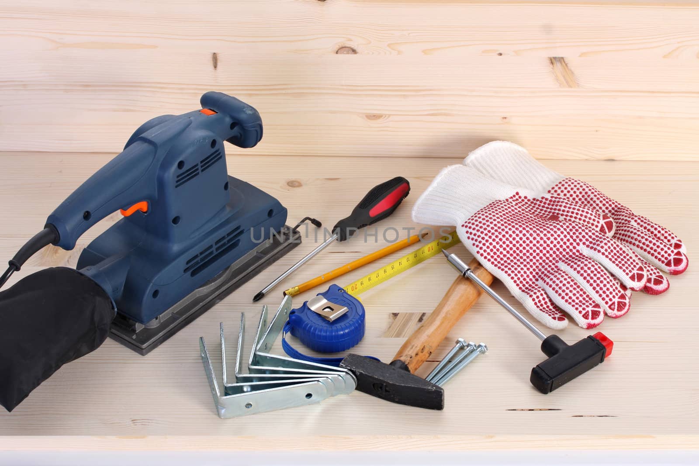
Give an estimate of the distance between the screwdriver @ (356, 221) and the point at (509, 358). (in cm) Reply in plain English.
Answer: The actual distance between the screwdriver @ (356, 221) and the point at (509, 358) is close to 22 cm.
Distance of the tape measure @ (346, 309) from the lens, in cm? Reply in plain English.
Answer: The camera is separated from the tape measure @ (346, 309) by 84 cm.
Distance of the work glove @ (536, 246) from the lens, in cm? Reply in plain English.
Answer: The depth of the work glove @ (536, 246) is 91 cm.
What is the depth value of the screwdriver, in cm? Reply in plain English.
Answer: As far as I can tell, the screwdriver is 98 cm from the camera.
The point at (239, 133) is how far from the camera, in cm? Reply in plain English.
Answer: The image puts the point at (239, 133) at a depth of 90 cm.
